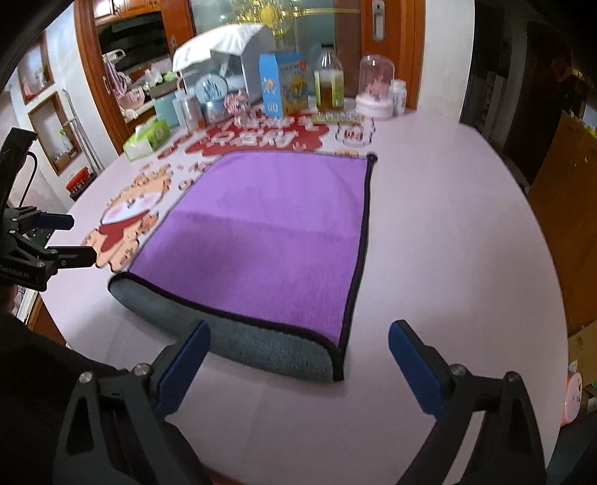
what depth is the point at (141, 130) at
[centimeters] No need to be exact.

Around 45 cm.

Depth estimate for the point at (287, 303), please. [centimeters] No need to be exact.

That's 22 cm.

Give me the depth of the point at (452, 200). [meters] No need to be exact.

I'd say 0.29 m.

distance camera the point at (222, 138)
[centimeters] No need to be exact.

Its depth is about 47 cm.

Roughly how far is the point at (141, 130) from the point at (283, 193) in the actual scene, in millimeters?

Straight line: 514 mm.

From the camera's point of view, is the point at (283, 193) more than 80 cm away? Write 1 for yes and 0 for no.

0

